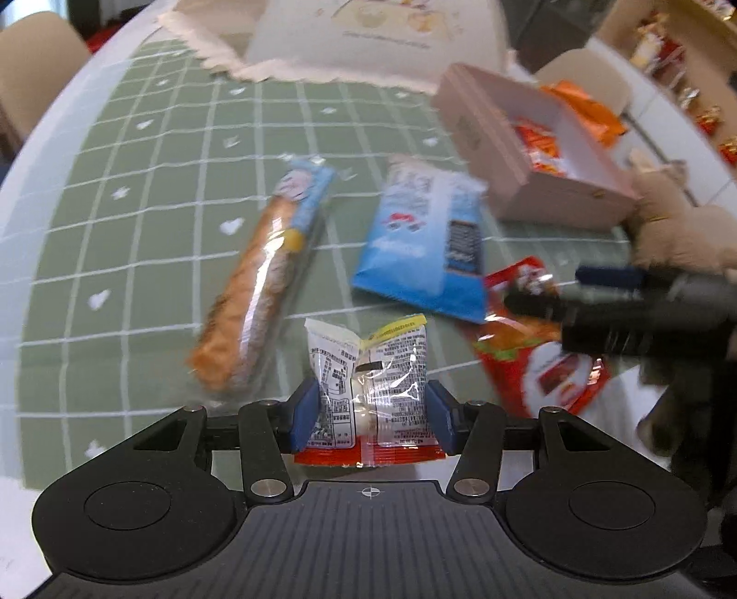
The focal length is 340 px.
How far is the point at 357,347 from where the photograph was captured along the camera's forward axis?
145 mm

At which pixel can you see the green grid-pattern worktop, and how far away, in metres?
(152, 194), 0.221 metres

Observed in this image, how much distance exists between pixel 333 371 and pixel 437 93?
371 mm

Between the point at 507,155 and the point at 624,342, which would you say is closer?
the point at 624,342

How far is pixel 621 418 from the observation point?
0.229m

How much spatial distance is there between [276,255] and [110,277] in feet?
0.403

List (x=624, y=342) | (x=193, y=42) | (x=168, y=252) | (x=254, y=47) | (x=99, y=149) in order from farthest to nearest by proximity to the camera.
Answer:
(x=193, y=42) → (x=254, y=47) → (x=99, y=149) → (x=168, y=252) → (x=624, y=342)

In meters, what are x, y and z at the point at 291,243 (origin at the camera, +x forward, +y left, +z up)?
(0.194, 0.045, 0.036)

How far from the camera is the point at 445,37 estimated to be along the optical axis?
1.169ft

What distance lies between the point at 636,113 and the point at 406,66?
1.102 m

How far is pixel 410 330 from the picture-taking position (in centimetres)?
14.6

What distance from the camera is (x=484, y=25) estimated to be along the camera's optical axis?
35.3 cm

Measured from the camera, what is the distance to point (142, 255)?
197mm

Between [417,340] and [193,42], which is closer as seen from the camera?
[417,340]

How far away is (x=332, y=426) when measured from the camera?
132 millimetres

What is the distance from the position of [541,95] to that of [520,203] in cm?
23.6

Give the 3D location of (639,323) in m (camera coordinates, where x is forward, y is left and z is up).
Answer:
(0.108, -0.110, -0.008)

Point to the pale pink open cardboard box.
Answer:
[548,194]

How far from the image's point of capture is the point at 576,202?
0.942 feet
